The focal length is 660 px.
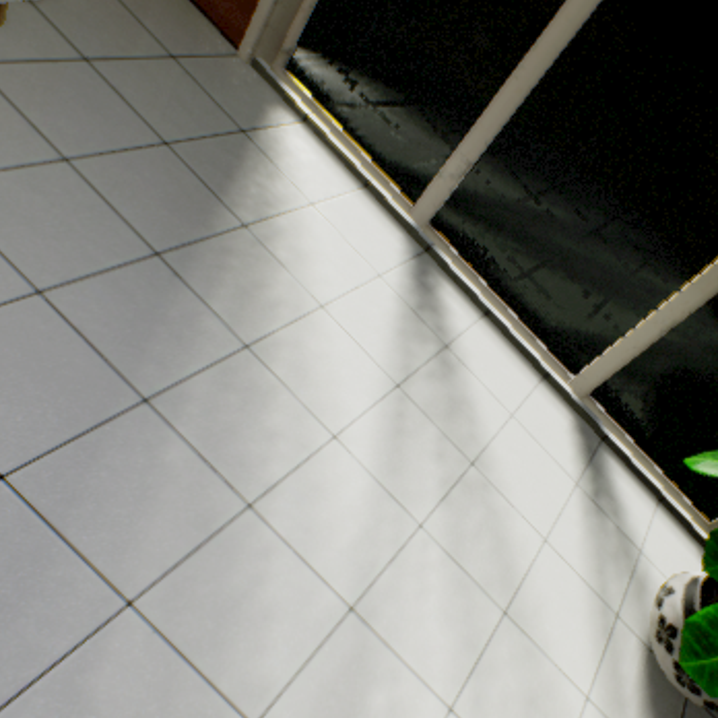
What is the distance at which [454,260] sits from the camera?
3.98 meters

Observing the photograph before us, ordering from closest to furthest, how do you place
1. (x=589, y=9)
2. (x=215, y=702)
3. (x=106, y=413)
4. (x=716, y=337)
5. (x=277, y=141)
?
(x=215, y=702), (x=106, y=413), (x=589, y=9), (x=716, y=337), (x=277, y=141)

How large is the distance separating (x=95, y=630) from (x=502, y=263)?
2801 mm

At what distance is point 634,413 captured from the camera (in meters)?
3.68

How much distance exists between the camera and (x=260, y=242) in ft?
10.5

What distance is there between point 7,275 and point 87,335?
1.00 feet

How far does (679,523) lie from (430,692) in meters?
2.15

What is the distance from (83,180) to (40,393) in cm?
103

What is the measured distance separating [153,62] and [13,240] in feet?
4.88

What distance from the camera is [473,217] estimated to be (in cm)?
382

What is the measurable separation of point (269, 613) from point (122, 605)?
43 cm

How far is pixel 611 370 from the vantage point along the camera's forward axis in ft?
11.8

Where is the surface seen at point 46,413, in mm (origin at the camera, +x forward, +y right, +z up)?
(2212, -929, -182)

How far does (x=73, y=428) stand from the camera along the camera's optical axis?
222cm

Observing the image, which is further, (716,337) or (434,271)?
(434,271)

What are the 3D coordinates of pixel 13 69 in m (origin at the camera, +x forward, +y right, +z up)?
(3.08, -1.34, 1.14)

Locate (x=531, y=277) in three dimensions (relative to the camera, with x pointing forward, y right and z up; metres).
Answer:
(3.75, 1.01, 0.46)

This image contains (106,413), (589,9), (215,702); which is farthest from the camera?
(589,9)

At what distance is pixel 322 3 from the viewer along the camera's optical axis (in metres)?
3.88

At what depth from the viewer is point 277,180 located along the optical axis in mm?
3552

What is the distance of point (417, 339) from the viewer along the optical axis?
132 inches

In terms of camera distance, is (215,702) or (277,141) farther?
(277,141)

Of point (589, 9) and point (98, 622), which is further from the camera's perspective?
point (589, 9)
